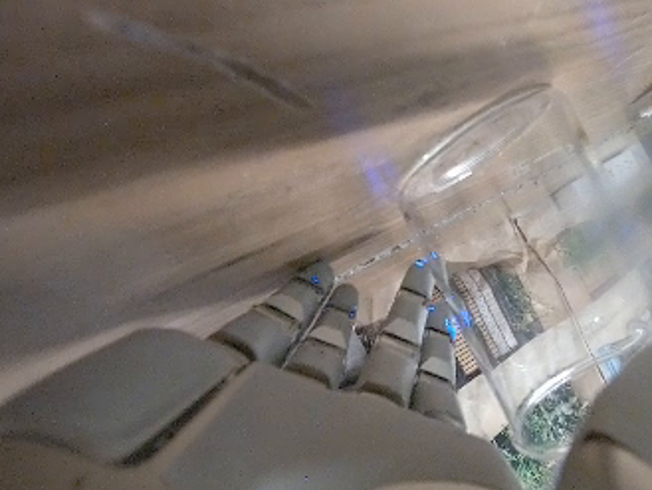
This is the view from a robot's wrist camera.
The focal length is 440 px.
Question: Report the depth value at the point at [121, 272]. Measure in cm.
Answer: About 9.5 cm

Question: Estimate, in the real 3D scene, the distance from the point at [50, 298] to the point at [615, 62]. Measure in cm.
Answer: About 17.7 cm

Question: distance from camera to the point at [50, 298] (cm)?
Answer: About 9.0 cm

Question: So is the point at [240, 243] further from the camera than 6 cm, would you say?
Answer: Yes

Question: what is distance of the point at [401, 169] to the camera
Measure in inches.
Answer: About 5.0 in

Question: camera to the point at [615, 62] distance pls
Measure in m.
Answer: About 0.147 m

